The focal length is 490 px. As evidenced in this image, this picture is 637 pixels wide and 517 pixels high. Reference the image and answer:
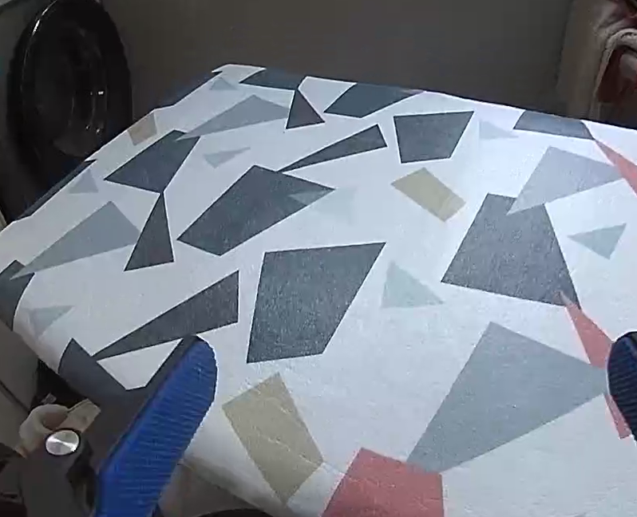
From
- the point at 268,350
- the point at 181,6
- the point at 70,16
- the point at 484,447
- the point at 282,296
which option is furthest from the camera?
the point at 181,6

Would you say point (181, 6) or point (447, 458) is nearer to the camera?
point (447, 458)

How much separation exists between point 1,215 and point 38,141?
0.175 m

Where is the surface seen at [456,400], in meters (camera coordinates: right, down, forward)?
(0.092, 0.100, 0.322)

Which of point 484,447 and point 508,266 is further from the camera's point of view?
point 508,266

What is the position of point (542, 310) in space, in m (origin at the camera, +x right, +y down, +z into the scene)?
(0.178, 0.045, 0.365)

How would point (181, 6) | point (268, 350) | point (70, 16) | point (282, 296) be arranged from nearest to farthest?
point (268, 350)
point (282, 296)
point (70, 16)
point (181, 6)

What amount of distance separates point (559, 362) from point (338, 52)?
117.5 cm

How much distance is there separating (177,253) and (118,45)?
3.205 feet

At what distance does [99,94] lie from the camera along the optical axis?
1.181 m

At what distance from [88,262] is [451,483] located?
0.412m

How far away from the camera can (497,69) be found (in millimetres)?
1282

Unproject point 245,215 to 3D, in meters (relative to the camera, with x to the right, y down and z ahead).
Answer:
(-0.078, -0.045, 0.517)

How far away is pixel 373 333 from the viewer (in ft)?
1.242

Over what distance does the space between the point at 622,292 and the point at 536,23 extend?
3.679 ft

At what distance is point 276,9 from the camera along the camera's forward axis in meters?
1.213

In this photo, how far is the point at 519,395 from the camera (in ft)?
1.027

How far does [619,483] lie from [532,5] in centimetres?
129.3

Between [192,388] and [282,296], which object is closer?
[192,388]

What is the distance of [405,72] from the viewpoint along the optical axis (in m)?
1.318

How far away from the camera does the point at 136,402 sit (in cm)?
9.4

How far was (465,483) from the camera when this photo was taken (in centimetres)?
27.5

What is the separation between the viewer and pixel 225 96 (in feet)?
2.485
